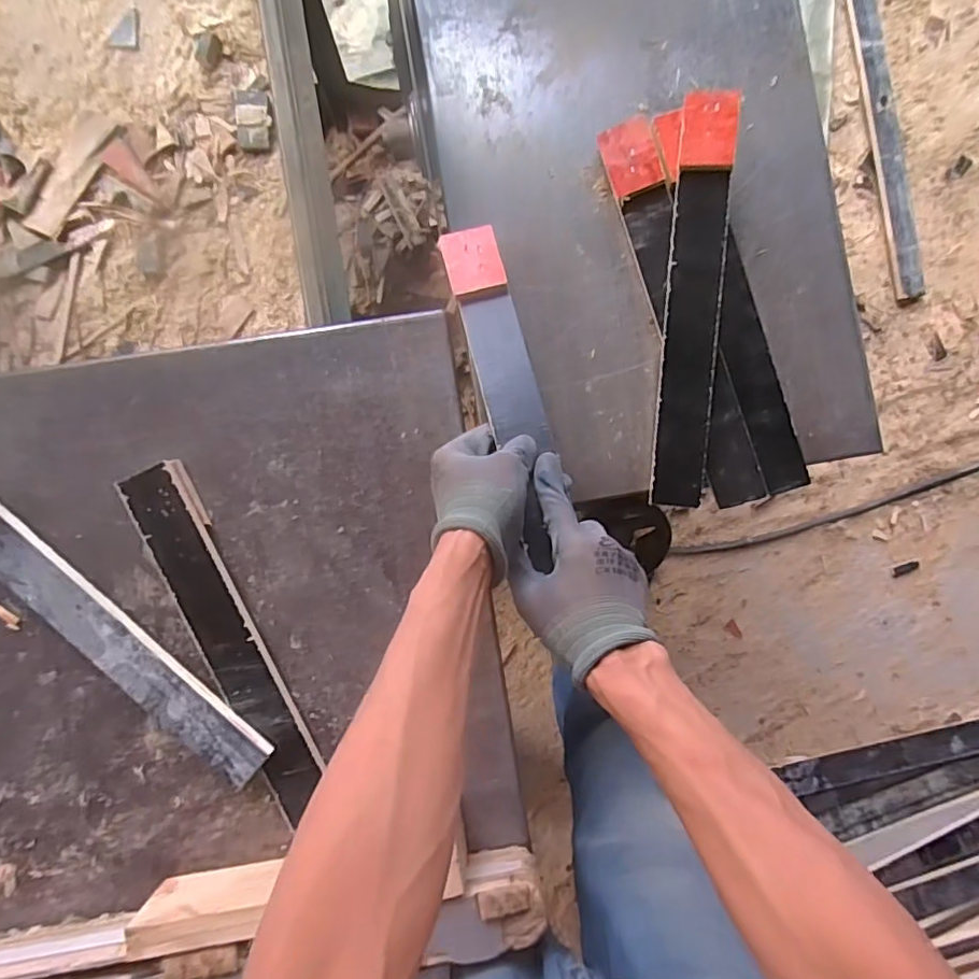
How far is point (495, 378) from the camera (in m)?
0.51
